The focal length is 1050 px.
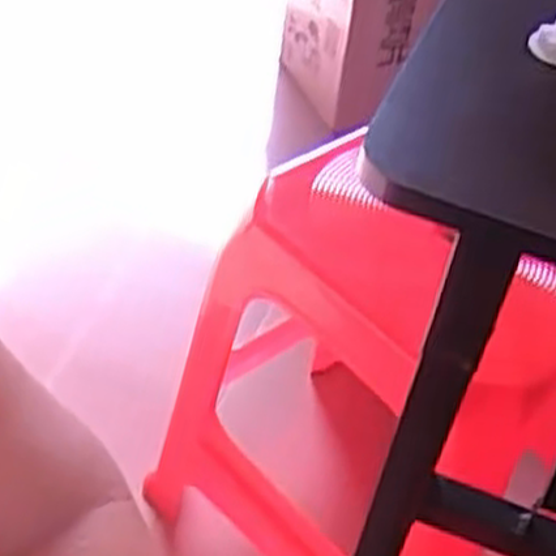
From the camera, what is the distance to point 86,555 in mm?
257

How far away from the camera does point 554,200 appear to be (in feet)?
1.847

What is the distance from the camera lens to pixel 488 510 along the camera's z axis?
25.50 inches

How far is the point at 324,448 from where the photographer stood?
1.216 m

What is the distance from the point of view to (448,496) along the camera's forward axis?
25.41 inches

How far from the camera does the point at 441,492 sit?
642 mm

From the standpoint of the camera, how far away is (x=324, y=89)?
1.750m

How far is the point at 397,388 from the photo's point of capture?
84.6 centimetres

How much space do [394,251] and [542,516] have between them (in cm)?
30.1

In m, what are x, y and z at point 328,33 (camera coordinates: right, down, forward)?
(0.078, -0.385, 1.689)

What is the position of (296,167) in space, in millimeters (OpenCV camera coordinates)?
(17, -98, 954)

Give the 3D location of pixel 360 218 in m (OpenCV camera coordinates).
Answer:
(0.073, -0.051, 0.931)

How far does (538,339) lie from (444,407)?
24.1 centimetres

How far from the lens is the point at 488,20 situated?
62.3cm
